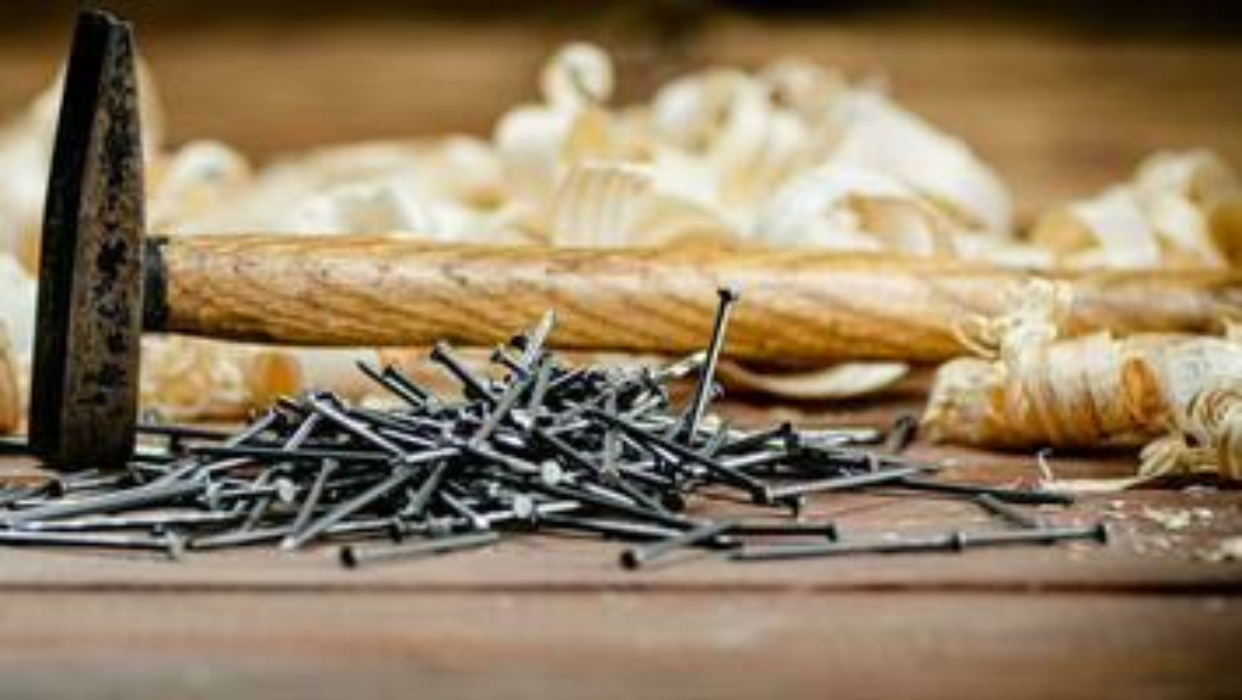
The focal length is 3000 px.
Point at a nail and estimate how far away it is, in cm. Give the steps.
Pixel: (134, 523)
Edge pixels: (19, 526), (239, 516)
Apparent size = √((239 - 19)² + (526 - 516)²) = 220 px
Real size ≈ 4.8 cm
Depth = focal length × real size / apparent size = 3000 × 4.8 / 220 = 65.5 cm
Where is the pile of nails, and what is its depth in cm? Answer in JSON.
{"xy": [484, 470], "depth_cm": 67.7}
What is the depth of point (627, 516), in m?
0.66
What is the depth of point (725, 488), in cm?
70.2
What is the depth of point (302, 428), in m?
0.70
